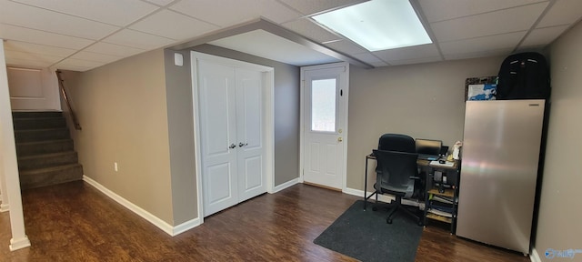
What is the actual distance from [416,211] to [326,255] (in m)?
1.68

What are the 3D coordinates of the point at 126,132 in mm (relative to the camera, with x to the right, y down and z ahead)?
(-2268, 19, 3385)

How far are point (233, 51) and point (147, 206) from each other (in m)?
2.31

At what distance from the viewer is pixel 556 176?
2.01 metres

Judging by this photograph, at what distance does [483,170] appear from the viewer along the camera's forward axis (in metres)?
2.53

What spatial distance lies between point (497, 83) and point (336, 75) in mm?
2115

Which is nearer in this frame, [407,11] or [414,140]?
[407,11]

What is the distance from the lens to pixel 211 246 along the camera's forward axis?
8.49ft

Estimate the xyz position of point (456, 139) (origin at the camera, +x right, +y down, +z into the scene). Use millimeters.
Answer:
(2180, 113, 3217)

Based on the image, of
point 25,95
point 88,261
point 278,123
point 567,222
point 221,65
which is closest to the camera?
point 567,222

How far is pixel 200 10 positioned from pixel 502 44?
8.94ft

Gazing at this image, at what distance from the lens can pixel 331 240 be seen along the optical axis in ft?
8.80

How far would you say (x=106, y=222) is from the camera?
10.1ft

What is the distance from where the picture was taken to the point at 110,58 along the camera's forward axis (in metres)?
3.16

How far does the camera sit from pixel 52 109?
18.2 ft

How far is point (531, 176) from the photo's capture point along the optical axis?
7.63ft

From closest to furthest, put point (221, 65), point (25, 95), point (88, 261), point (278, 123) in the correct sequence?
point (88, 261), point (221, 65), point (278, 123), point (25, 95)

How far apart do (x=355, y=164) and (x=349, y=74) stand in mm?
1476

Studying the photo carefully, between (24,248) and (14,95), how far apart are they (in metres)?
4.65

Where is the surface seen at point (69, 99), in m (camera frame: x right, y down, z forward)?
(-4.45, -0.63, 4.92)

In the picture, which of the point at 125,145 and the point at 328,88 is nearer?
the point at 125,145

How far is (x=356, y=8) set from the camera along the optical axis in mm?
1780
